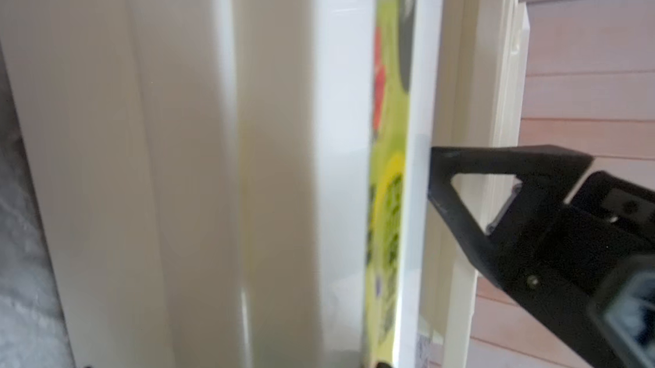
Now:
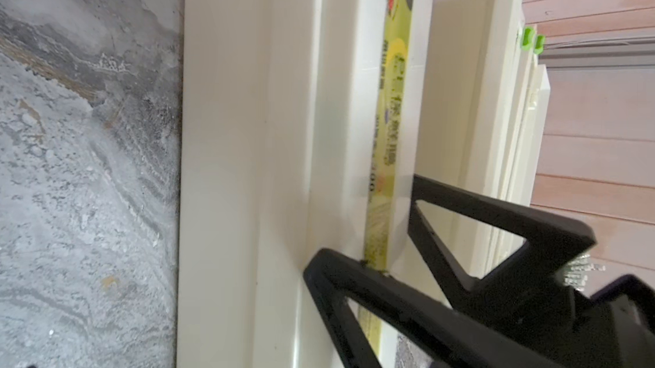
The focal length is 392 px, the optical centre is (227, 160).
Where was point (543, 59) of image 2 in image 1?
out of view
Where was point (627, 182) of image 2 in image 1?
[611, 118]
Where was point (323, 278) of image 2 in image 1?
moved
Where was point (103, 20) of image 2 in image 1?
out of view
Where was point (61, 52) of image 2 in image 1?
out of view
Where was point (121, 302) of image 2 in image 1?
out of view
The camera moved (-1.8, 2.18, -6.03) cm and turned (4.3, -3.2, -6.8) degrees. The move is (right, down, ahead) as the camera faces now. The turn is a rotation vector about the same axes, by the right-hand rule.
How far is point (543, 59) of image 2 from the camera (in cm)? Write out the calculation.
In image 1: out of view, so can't triangulate
Depth by eye ≈ 73.2 cm
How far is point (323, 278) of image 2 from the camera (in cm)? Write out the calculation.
In image 1: it moved, so can't triangulate
Depth by eye ≈ 13.4 cm
